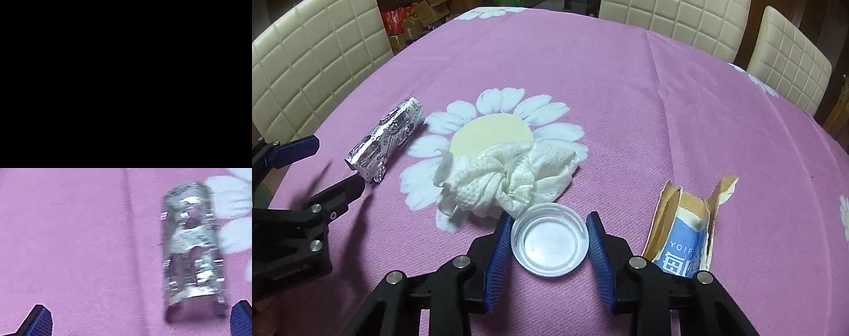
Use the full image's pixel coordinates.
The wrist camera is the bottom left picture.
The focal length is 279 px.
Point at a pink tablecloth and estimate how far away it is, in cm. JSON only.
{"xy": [96, 196], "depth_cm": 20.5}
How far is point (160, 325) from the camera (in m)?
0.134
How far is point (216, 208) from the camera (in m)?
0.179
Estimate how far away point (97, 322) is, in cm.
14.0
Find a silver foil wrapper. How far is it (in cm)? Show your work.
Pixel: (193, 251)
Opposite edges: (163, 253), (219, 249)
Size in pixels = sqrt((219 - 163)^2 + (253 - 249)^2) = 56 px
Actual size ≈ 2.8 cm
Depth = focal length * actual size / size in pixels = 279 * 2.8 / 56 = 13.9 cm
